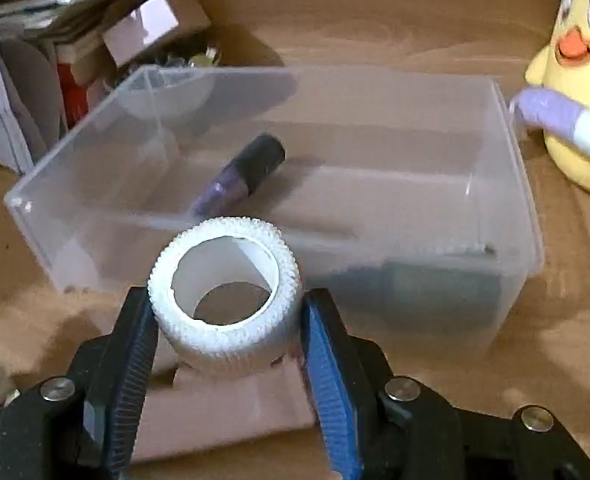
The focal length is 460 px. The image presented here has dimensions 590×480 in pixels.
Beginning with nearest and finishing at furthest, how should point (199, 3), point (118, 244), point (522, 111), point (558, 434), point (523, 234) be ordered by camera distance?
point (558, 434) < point (523, 234) < point (118, 244) < point (522, 111) < point (199, 3)

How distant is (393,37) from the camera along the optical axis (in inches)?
14.79

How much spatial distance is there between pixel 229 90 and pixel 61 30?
0.158m

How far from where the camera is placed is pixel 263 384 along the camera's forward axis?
195 mm

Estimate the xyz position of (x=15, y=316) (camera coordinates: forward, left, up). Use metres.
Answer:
(0.252, 0.174, -0.053)

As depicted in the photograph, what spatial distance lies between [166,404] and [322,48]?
0.334 meters

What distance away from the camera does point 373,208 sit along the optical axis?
0.305 meters

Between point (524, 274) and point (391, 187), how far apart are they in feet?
0.544

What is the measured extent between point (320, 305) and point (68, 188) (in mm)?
207

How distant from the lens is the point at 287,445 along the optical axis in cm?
19.4

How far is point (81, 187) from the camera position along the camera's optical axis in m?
0.267

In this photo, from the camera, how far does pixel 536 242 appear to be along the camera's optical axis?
169 millimetres

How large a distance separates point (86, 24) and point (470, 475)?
403 mm

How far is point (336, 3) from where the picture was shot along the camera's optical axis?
0.366m

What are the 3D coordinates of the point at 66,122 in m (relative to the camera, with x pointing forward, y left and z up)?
(0.375, 0.207, 0.105)

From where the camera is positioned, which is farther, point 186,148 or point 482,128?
point 186,148

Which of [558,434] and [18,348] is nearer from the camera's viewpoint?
[558,434]

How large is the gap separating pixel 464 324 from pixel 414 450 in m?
0.144

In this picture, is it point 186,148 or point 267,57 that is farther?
point 267,57

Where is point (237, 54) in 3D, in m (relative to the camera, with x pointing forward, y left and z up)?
(0.420, 0.052, 0.179)

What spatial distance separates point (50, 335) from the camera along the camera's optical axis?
0.242m

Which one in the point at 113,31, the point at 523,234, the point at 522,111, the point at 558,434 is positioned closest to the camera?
the point at 558,434

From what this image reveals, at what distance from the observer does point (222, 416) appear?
185 millimetres
